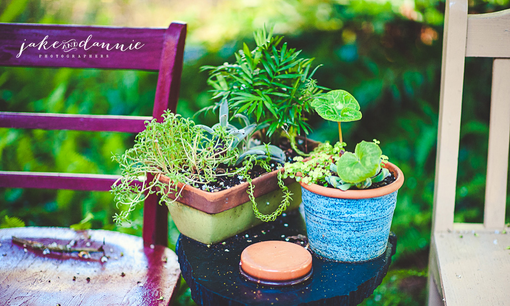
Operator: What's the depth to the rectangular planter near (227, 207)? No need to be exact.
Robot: 40 inches
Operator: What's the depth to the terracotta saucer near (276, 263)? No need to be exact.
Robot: 37 inches
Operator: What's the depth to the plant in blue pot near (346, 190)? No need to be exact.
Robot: 38 inches
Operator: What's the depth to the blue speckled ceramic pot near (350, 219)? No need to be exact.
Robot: 38 inches
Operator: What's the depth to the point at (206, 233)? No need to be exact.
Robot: 40 inches
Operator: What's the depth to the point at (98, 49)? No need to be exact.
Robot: 48 inches
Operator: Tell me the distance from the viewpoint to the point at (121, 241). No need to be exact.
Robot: 50 inches
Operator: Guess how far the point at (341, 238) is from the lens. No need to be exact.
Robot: 38 inches
